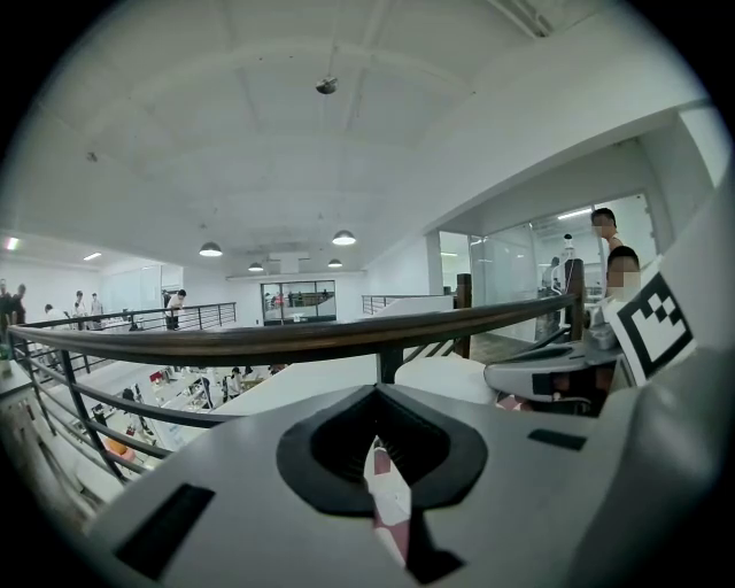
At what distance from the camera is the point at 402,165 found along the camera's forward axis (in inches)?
109.93

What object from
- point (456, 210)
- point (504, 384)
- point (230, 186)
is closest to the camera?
point (504, 384)

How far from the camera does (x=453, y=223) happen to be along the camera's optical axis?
2.868 m

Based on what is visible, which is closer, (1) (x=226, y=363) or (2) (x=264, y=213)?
(1) (x=226, y=363)

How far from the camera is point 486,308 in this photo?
0.474m

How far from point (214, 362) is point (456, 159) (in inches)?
107.73

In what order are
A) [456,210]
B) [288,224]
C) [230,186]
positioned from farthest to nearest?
[288,224] → [230,186] → [456,210]

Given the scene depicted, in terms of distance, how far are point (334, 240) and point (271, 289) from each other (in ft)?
11.483

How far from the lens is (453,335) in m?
0.430

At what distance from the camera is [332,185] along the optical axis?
3.212 m

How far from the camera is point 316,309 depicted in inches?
232.42

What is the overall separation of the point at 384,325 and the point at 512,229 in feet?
13.963

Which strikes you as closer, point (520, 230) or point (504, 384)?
point (504, 384)

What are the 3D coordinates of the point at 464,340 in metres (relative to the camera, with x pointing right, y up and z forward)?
(1.300, -0.614, 2.181)

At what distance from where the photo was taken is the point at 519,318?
1.713 ft

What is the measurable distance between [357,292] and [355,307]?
1.772 ft

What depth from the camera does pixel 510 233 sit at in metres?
3.042

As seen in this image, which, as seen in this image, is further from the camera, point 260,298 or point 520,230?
point 260,298

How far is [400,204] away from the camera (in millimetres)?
3310

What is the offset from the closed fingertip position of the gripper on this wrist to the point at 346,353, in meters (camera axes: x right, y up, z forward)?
(-0.059, -0.069, 0.248)

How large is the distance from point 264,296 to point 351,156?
5159 mm

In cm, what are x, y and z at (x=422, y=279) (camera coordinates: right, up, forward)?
(103.7, 32.9, 337.5)

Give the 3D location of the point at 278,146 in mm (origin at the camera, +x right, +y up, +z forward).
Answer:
(-1457, 2384, 2050)

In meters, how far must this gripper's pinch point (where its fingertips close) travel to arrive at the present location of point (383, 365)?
0.310

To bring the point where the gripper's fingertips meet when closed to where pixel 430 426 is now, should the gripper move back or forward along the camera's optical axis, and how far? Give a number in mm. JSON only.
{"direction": "back", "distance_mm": 51}

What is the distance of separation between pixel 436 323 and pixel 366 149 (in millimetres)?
3229

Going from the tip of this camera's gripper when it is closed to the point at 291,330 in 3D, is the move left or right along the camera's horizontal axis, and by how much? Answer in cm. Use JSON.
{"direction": "left", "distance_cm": 16.6}
